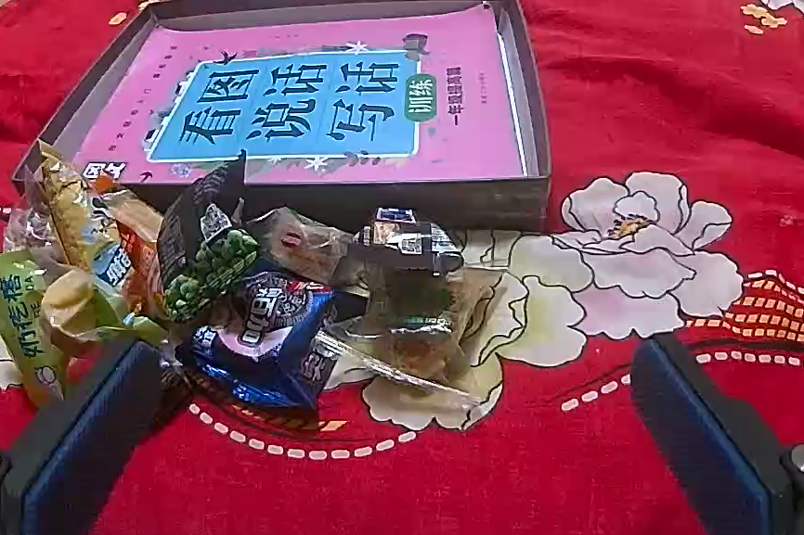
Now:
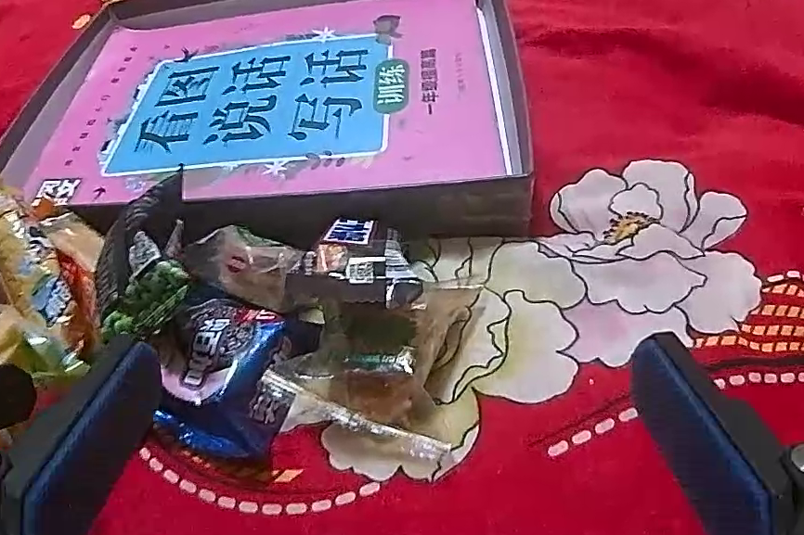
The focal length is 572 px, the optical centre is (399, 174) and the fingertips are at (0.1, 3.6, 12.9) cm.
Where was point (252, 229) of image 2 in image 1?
[302, 212]
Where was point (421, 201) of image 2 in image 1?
[452, 196]
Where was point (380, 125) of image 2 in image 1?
[411, 131]
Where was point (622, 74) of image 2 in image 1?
[628, 99]
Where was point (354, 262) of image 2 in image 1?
[404, 237]
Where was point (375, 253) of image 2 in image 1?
[423, 230]
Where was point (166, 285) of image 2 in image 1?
[236, 251]
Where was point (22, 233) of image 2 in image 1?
[86, 203]
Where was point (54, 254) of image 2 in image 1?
[115, 224]
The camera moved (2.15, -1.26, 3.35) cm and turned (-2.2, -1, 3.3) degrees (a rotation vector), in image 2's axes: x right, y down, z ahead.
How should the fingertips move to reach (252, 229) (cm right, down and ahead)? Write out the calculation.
In image 1: (302, 212)
Lens distortion: small
Corrected for the turn = (302, 212) rotated by (2.2, 1, -3.3) degrees = (314, 195)
Shift in x = 314 − 252 = 62 px
Pixels from centre = 314 − 399 = -85 px
Depth = (focal length × move right − pixels from centre × move ahead) ÷ shift = (572 × 2.15 − (-85) × 3.35) ÷ 62 = (1229.8 − (-284.75)) ÷ 62 = 1514.55 ÷ 62 = 24.4 cm
Right of the camera = (x − centre x) × depth ÷ focal length = (252 − 399) × 24.4 ÷ 572 = -6.3 cm
Down from the camera = (y − centre y) × depth ÷ focal length = (229 − 174) × 24.4 ÷ 572 = 2.3 cm
Offset = (right, down, depth) − fingertips = (-6.3, 2.3, 24.4) − (0.1, 3.6, 12.9) = (-6.4, -1.3, 11.5) cm
Is that point where the fingertips would close? no
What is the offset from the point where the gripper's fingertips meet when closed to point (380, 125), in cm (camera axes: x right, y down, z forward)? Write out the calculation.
In image 1: (411, 131)
Lens distortion: small
Corrected for the turn = (411, 131) rotated by (2.2, 1, -3.3) degrees = (418, 108)
Shift in x = 418 − 380 = 38 px
Pixels from centre = 418 − 399 = 19 px
Depth = (focal length × move right − pixels from centre × move ahead) ÷ shift = (572 × 2.15 − 19 × 3.35) ÷ 38 = (1229.8 − 63.65) ÷ 38 = 1166.15 ÷ 38 = 30.7 cm
Right of the camera = (x − centre x) × depth ÷ focal length = (380 − 399) × 30.7 ÷ 572 = -1.0 cm
Down from the camera = (y − centre y) × depth ÷ focal length = (125 − 174) × 30.7 ÷ 572 = -2.6 cm
Offset = (right, down, depth) − fingertips = (-1.0, -2.6, 30.7) − (0.1, 3.6, 12.9) = (-1.1, -6.2, 17.8) cm
Is that point where the fingertips would close? no
